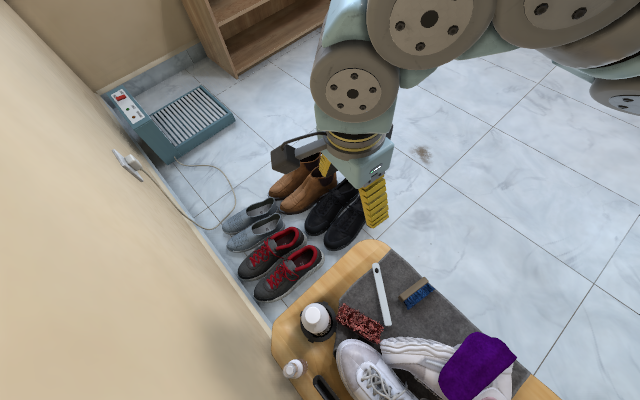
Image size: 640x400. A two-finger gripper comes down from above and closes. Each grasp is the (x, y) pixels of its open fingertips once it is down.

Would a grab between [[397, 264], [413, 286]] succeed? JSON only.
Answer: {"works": false, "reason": "finger_hits_object"}

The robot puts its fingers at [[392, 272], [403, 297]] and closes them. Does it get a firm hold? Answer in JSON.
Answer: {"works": false, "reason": "finger_hits_object"}

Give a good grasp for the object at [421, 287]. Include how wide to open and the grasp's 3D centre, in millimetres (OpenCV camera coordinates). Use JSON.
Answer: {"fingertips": [[406, 284], [423, 304]], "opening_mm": 58, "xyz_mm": [235, 233, 674]}

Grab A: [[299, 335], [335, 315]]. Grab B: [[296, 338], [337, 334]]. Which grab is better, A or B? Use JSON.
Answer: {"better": "A", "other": "misses"}

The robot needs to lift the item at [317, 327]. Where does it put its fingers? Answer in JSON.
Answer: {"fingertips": [[294, 320], [333, 313]]}

